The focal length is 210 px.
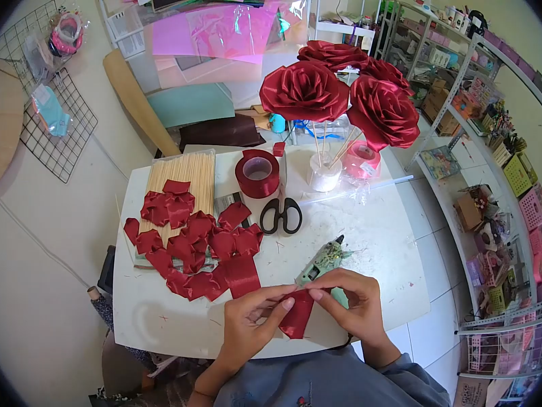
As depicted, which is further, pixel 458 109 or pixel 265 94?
pixel 458 109

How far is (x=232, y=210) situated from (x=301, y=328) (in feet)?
0.748

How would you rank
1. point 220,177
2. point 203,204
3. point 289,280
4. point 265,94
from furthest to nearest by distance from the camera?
point 220,177 > point 203,204 > point 289,280 > point 265,94

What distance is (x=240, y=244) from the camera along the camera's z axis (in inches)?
13.01

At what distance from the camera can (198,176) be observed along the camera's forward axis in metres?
0.390

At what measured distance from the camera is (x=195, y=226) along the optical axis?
0.325 meters

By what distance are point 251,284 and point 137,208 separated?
281 millimetres

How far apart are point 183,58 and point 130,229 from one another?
874 millimetres

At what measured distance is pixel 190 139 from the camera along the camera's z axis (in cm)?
132.4

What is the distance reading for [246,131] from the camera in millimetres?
1329

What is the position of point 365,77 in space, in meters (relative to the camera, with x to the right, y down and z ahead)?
(0.097, -0.129, 0.171)

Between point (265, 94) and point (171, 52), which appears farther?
point (171, 52)

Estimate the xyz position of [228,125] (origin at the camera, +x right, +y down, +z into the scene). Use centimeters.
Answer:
(-29.3, -52.8, 133.4)

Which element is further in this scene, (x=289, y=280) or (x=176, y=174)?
(x=176, y=174)

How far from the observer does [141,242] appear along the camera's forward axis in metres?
0.318

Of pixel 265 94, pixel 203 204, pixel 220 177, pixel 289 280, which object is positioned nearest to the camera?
pixel 265 94

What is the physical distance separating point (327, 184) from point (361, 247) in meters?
0.124

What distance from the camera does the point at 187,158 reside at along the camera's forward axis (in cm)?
41.0

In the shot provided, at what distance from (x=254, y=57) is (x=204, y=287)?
0.968 meters

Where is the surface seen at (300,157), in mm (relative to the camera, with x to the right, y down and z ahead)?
(62, -95, 425)

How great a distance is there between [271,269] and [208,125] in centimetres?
126.7

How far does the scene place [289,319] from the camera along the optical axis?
22.5 cm

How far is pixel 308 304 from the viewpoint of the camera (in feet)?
0.716
